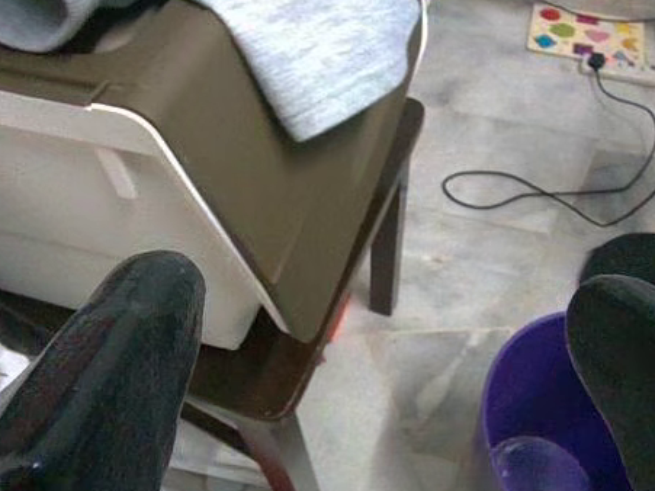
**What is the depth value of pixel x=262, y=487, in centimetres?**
81.9cm

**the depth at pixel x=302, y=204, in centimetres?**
33.0cm

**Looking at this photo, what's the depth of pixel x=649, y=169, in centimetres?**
116.8cm

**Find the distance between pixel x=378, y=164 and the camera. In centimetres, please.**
45.0cm

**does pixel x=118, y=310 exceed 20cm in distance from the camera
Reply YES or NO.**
NO

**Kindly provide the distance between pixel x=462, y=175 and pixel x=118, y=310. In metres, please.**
1.148m

